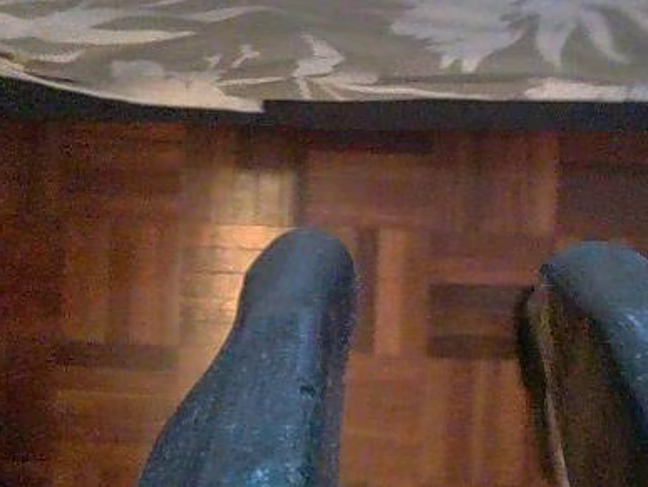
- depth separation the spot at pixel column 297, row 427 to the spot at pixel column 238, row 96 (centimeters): 40.1
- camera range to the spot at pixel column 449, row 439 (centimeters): 67.5
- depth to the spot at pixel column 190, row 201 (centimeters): 70.9
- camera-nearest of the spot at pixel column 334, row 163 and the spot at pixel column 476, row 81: spot at pixel column 476, row 81
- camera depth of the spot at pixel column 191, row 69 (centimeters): 42.2
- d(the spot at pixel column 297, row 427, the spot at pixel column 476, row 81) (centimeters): 38.1
